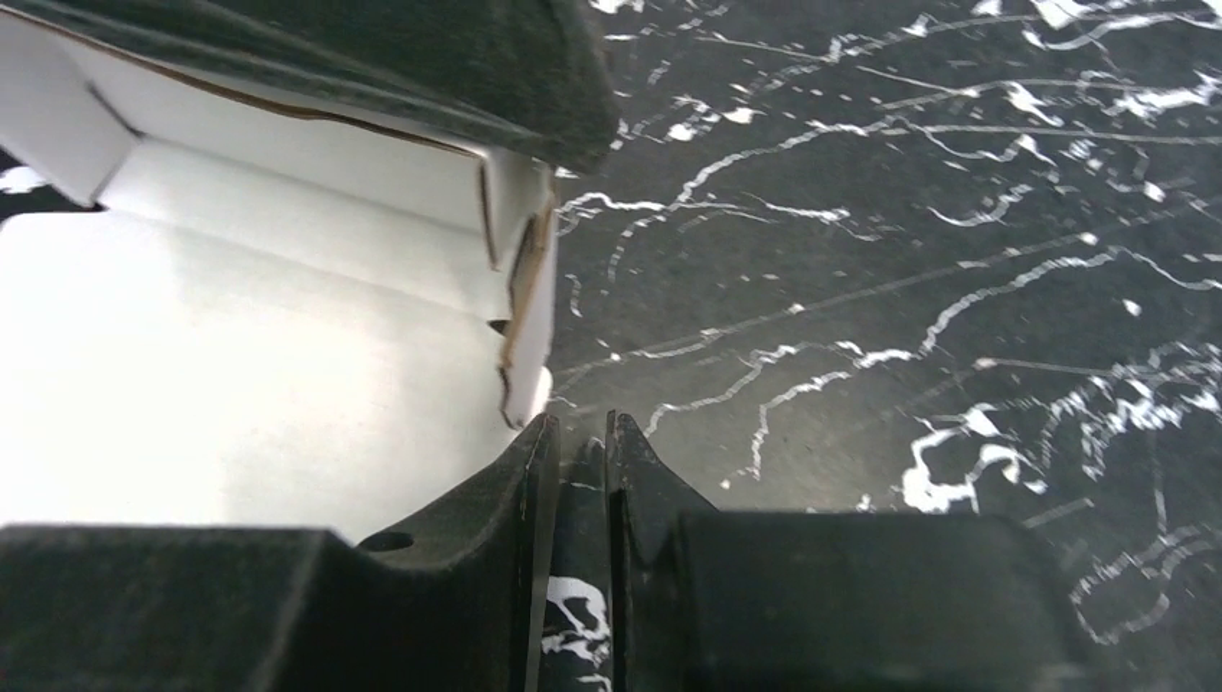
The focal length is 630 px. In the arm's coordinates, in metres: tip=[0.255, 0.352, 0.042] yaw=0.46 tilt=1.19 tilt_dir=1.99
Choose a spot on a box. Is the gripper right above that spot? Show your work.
Box: at (277, 323)
Spot straight below the gripper: (573, 444)
Offset right in the image ≈ -0.083 m
Offset up in the image ≈ 0.033 m
Image right, in the arm's axes = (cos(yaw), sin(yaw)) = (cos(0.46), sin(0.46)) = (0.896, 0.444)
Image up, in the arm's axes = (-sin(yaw), cos(yaw)) = (-0.444, 0.896)
Move = offset right × image right + offset up × image up = -0.083 × (0.896, 0.444) + 0.033 × (-0.444, 0.896) = (-0.089, -0.007) m
New position = tip + move = (0.255, 0.352) + (-0.089, -0.007) = (0.166, 0.345) m
Length of the move = √((-0.089)² + (-0.007)²) = 0.089 m
Lined up (within 0.02 m)? 0.089 ≥ 0.02, so no
